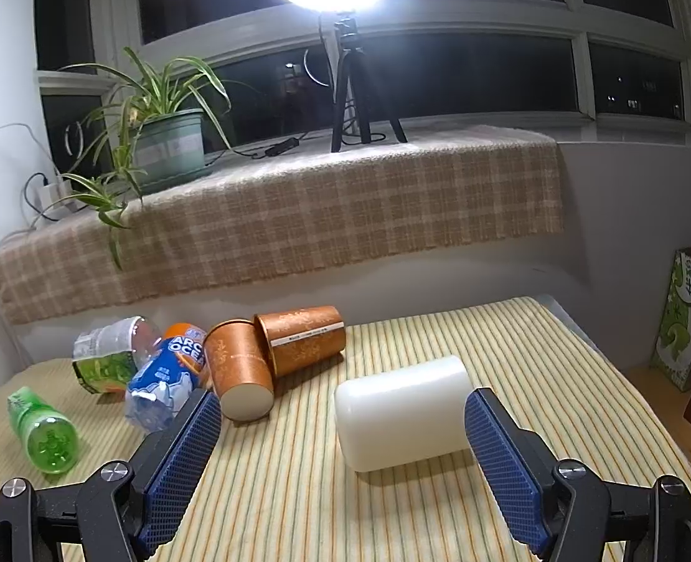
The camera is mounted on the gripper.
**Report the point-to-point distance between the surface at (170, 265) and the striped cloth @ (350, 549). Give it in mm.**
410 mm

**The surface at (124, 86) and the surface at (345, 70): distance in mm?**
930 mm

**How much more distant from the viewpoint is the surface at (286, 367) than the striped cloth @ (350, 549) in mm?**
159 mm

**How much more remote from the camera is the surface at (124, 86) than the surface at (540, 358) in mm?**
627 mm

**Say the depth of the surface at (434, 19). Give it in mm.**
1002 mm

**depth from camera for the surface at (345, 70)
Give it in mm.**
487 mm

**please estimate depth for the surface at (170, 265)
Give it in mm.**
477 mm

